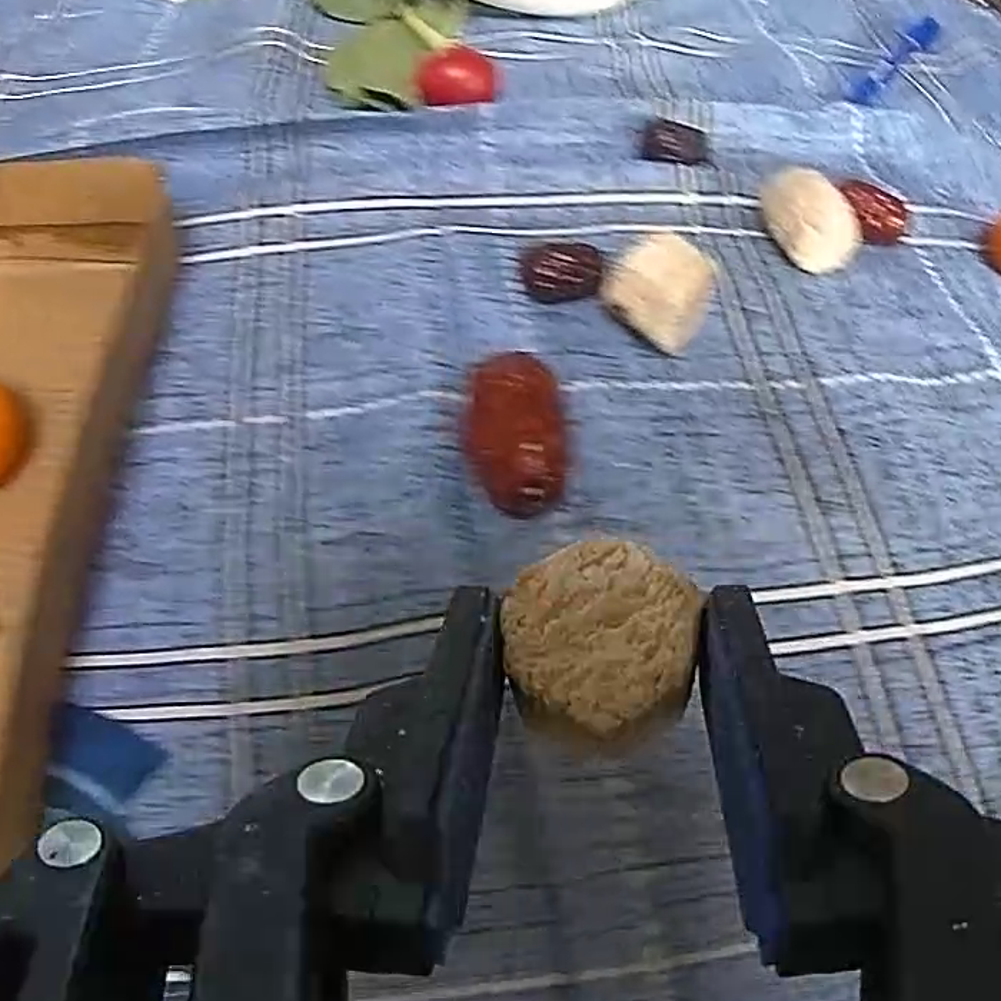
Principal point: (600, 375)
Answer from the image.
Input: Where is the long wrinkled red date located with respect to the camera? Answer as x, y, z in cm, with axes x forward, y left, z up.
Output: (22.0, 2.1, -1.4)
